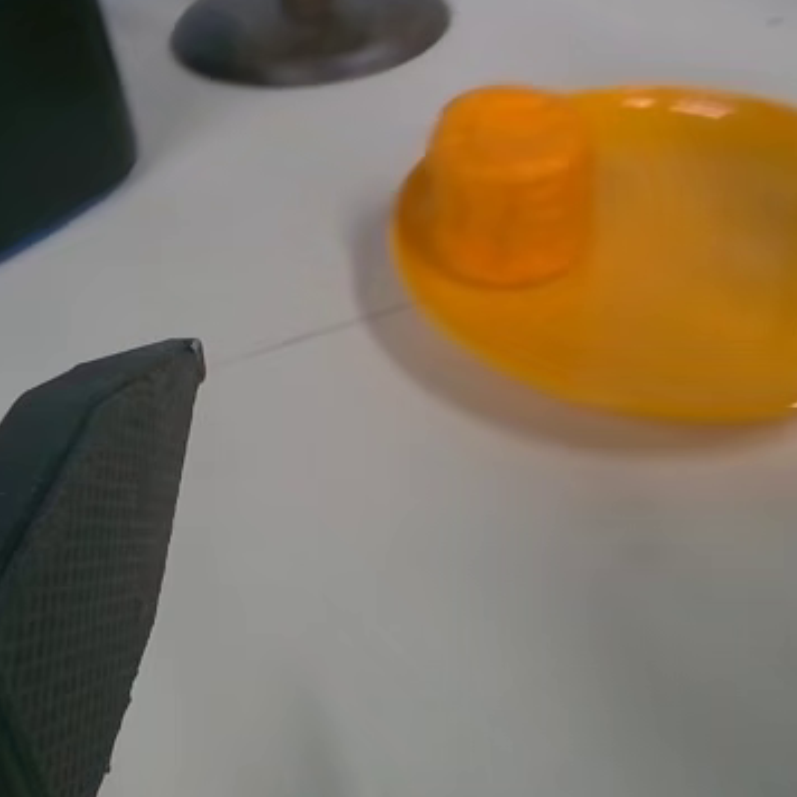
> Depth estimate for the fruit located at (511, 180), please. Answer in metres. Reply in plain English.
The fruit located at (511, 180) has a depth from the camera of 0.284 metres.
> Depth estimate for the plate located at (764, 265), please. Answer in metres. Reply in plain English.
The plate located at (764, 265) has a depth from the camera of 0.308 metres.
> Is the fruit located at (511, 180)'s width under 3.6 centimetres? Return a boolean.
false
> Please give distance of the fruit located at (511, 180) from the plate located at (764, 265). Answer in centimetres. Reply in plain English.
A straight line from the fruit located at (511, 180) to the plate located at (764, 265) would be 9.8 centimetres long.
